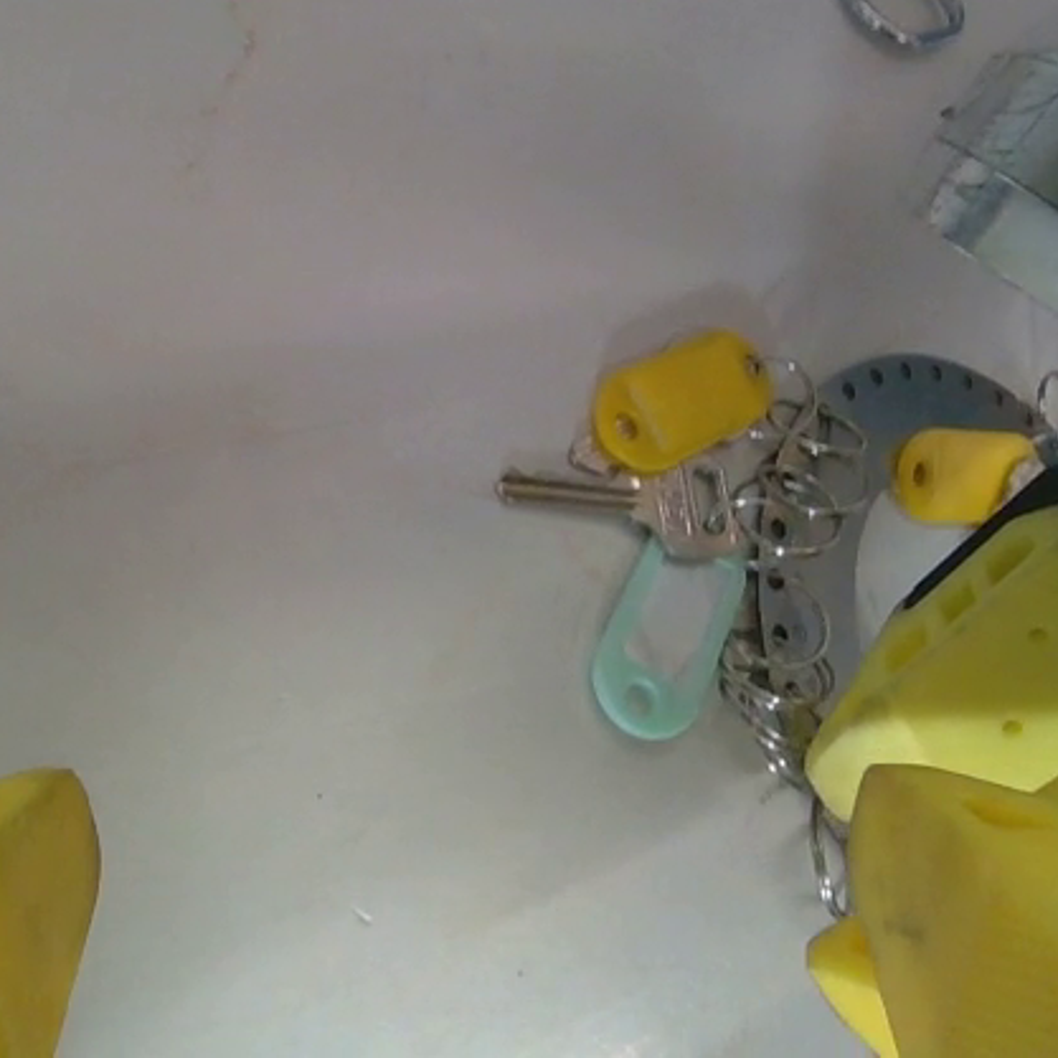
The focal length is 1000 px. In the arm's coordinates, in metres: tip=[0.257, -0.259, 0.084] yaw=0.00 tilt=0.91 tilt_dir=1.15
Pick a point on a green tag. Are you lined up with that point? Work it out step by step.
Green tag: at (666, 640)
Where the gripper would land, going straight down: (260, 821)
Offset right in the picture ~ 0.078 m
Offset up in the picture ~ 0.033 m
Picture right, in the arm's axes = (cos(yaw), sin(yaw)) = (cos(0.00), sin(0.00)) = (1.000, 0.000)
Picture up, in the arm's axes = (-sin(yaw), cos(yaw)) = (0.000, 1.000)
Move = offset right * picture right + offset up * picture up = 0.078 * (1.000, 0.000) + 0.033 * (0.000, 1.000) = (0.078, 0.033) m
Target = tip + move = (0.257, -0.259) + (0.078, 0.033) = (0.335, -0.226) m
Distance to move = sqrt(0.078**2 + 0.033**2) = 0.085 m
Lined up (within 0.02 m)? 0.085 >= 0.02, so no
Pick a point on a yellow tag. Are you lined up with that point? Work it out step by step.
Yellow tag: at (678, 399)
Where the gripper would land, going straight down: (260, 821)
Offset right in the picture ~ 0.079 m
Offset up in the picture ~ 0.081 m
Picture right, in the arm's axes = (cos(yaw), sin(yaw)) = (cos(0.00), sin(0.00)) = (1.000, 0.000)
Picture up, in the arm's axes = (-sin(yaw), cos(yaw)) = (0.000, 1.000)
Move = offset right * picture right + offset up * picture up = 0.079 * (1.000, 0.000) + 0.081 * (0.000, 1.000) = (0.079, 0.081) m
Target = tip + move = (0.257, -0.259) + (0.079, 0.081) = (0.336, -0.178) m
Distance to move = sqrt(0.079**2 + 0.081**2) = 0.113 m
Lined up (within 0.02 m)? 0.113 >= 0.02, so no
